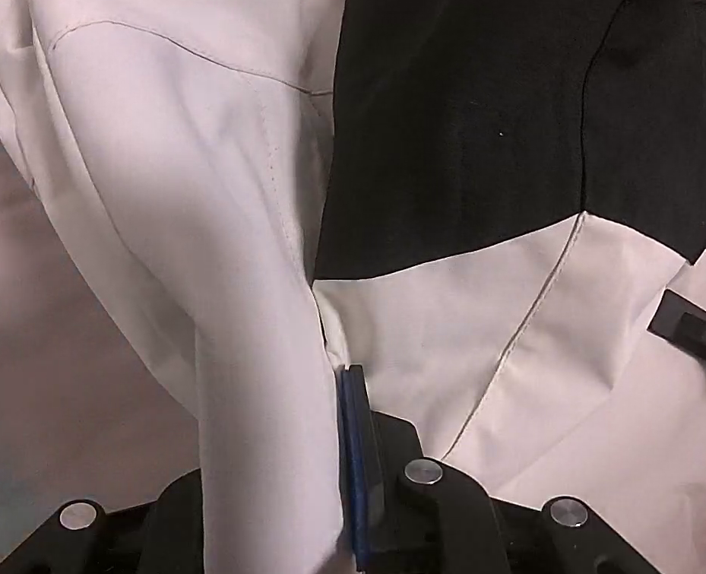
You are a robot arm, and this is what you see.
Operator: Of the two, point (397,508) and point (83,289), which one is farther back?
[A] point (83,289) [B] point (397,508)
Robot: A
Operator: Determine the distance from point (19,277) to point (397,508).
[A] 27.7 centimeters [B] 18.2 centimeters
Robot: A
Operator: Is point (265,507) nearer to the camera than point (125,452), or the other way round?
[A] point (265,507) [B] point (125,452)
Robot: A
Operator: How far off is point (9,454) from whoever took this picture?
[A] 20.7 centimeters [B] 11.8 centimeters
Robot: A
